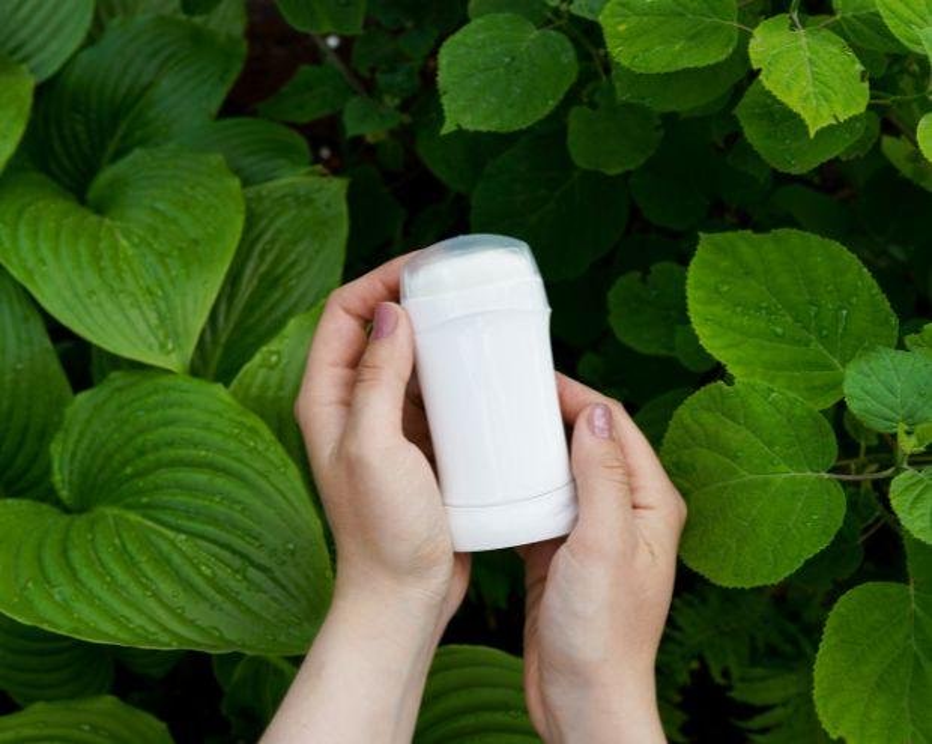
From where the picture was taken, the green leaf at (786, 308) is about 0.670 m away.
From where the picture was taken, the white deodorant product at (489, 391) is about 0.625 m away.
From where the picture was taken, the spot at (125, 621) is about 0.732 m away.
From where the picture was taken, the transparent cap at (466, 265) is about 0.614 m away.
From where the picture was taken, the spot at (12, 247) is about 0.839 m away.
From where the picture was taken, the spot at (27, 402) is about 0.866 m away.
